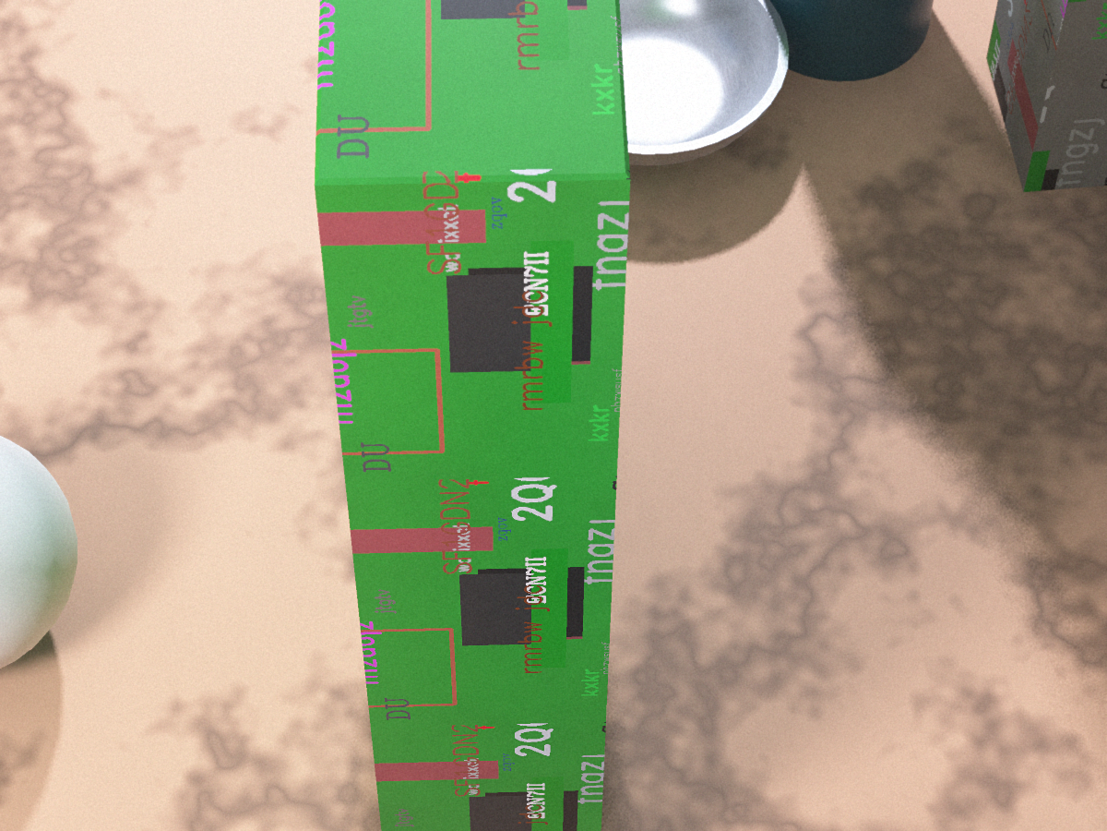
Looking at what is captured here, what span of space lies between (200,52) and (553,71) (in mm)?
415

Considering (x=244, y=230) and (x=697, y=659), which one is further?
(x=244, y=230)

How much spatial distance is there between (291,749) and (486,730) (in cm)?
12.5

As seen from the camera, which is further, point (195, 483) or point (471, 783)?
point (195, 483)

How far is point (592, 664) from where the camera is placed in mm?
567

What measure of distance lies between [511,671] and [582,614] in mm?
27

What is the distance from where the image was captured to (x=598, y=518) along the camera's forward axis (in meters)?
0.521

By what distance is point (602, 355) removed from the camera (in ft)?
1.567

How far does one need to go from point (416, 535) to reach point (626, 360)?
25.9 cm

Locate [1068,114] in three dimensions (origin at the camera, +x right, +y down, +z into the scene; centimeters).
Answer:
(15.3, -8.9, 78.5)

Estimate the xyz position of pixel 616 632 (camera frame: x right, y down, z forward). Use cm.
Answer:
(1.7, 5.9, 72.2)

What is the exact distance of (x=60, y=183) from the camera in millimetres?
814

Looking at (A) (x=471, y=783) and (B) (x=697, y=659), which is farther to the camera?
(B) (x=697, y=659)

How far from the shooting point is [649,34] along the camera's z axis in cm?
84.5

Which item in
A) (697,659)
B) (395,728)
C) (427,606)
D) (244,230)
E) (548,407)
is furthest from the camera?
(244,230)

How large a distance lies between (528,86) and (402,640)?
0.497 ft

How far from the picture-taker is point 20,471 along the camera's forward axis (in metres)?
0.683

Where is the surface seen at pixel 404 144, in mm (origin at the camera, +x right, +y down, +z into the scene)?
(-25, -45, 441)

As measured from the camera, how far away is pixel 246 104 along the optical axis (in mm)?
833

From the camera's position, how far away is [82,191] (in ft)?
2.664

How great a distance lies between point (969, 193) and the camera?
0.814 m

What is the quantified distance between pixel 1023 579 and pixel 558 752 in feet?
0.617

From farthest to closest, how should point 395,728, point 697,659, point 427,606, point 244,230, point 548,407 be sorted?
point 244,230, point 697,659, point 395,728, point 427,606, point 548,407
